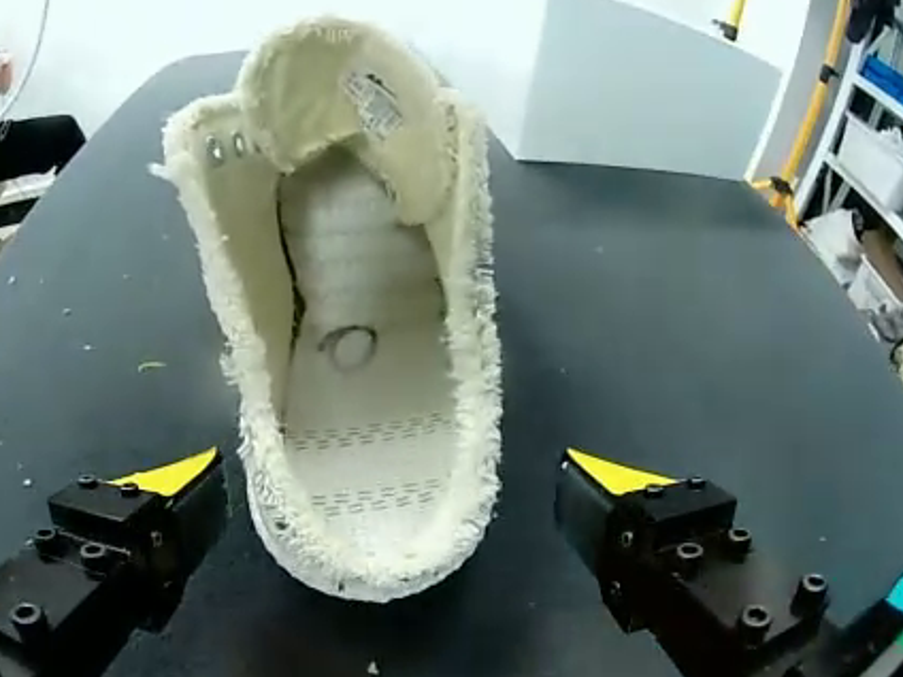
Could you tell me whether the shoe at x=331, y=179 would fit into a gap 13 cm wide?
yes
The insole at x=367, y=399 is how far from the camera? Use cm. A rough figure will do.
16 cm
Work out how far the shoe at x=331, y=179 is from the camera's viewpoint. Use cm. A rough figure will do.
17 cm
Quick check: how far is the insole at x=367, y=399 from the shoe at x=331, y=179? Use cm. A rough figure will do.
8 cm
